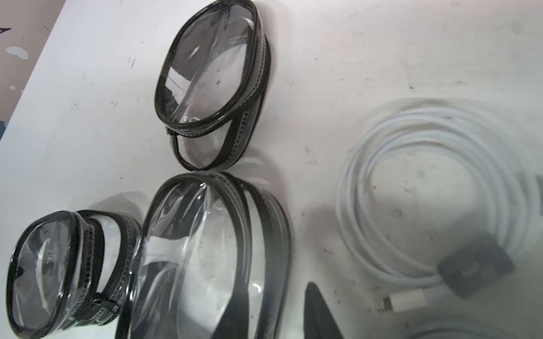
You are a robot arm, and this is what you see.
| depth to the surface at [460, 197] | 113 millimetres |
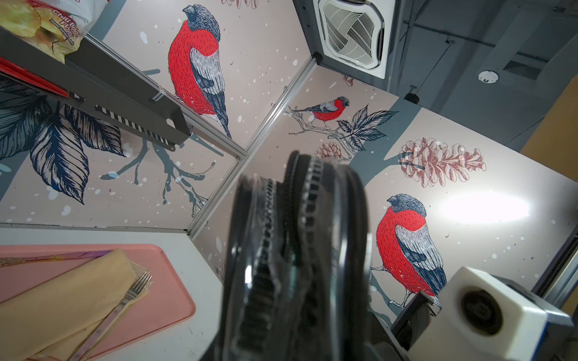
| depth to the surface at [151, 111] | 538 millimetres |
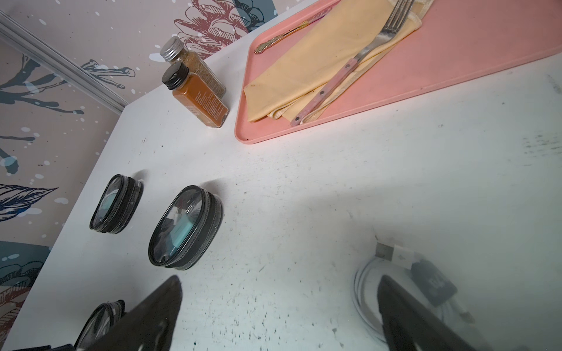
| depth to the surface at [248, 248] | 235 millimetres |
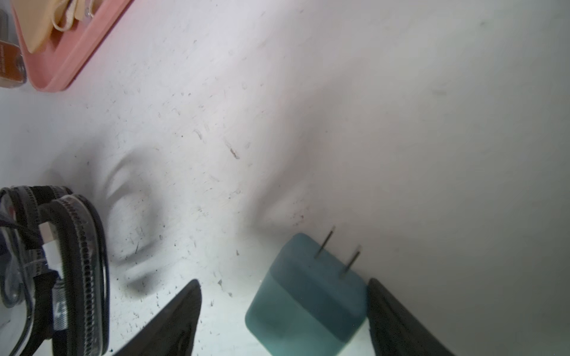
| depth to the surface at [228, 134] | 124 millimetres |
